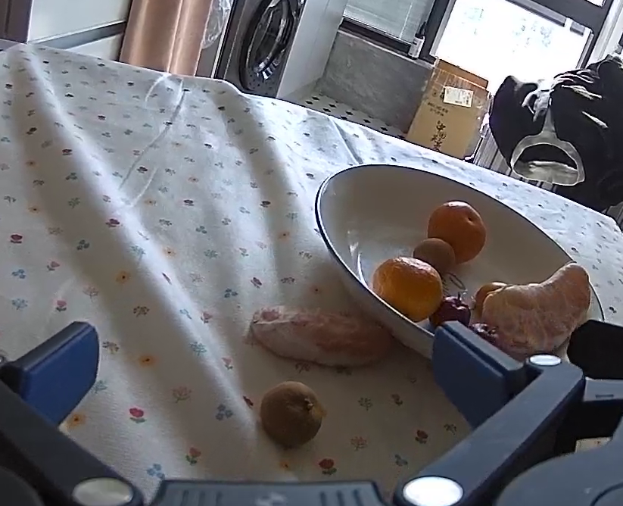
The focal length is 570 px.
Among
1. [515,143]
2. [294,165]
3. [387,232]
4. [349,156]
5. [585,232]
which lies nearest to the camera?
[387,232]

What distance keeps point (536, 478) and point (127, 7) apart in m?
1.269

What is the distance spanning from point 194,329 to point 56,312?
2.60 inches

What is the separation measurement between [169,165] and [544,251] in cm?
28.5

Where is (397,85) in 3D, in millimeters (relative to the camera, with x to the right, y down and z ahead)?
(447, -850, 2776)

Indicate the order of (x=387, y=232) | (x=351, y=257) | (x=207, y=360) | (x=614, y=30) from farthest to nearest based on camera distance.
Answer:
(x=614, y=30), (x=387, y=232), (x=351, y=257), (x=207, y=360)

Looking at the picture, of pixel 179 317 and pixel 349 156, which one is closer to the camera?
pixel 179 317

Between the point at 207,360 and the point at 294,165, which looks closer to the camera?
the point at 207,360

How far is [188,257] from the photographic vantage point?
1.035 feet

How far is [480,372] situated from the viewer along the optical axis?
0.392 feet

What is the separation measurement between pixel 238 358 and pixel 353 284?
69 millimetres

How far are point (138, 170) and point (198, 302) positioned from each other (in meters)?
0.130

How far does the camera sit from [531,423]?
3.07 inches

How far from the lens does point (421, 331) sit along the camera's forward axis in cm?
26.7

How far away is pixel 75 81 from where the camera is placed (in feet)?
1.481

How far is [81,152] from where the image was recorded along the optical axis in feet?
1.127

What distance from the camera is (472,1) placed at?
8.546 feet

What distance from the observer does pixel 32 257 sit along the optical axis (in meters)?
0.268

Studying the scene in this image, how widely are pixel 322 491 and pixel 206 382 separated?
0.188 m

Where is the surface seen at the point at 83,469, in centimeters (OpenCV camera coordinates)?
(-2.8, 2.8, 6.4)

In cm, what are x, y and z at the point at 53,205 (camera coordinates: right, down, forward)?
(-15.1, -2.6, 30.4)

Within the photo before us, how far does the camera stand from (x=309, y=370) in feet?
0.907
